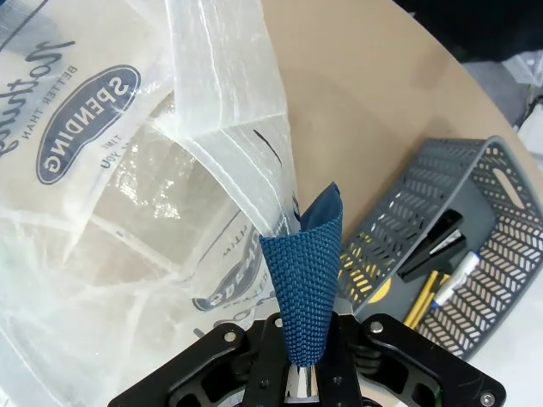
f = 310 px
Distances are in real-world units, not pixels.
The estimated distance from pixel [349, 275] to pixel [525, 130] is 181.8 centimeters.
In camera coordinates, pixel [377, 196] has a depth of 39.6 centimeters.
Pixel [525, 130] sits 137.9 centimeters from the camera.
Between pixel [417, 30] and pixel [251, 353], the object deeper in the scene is pixel [417, 30].
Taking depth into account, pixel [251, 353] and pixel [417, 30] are 43.0 centimeters apart.
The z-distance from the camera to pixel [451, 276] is 44.6 centimeters.
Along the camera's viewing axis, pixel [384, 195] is 39.4 centimeters out.
